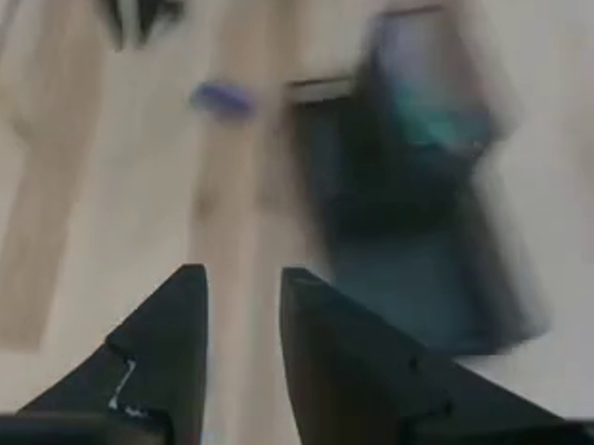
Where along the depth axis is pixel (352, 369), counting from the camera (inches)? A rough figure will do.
approx. 3 in

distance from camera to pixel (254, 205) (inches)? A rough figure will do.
approx. 18 in

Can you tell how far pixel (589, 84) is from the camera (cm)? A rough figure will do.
approx. 53 cm

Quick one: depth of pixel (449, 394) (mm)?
approx. 68 mm

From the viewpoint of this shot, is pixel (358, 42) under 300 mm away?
no

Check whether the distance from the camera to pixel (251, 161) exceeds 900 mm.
no

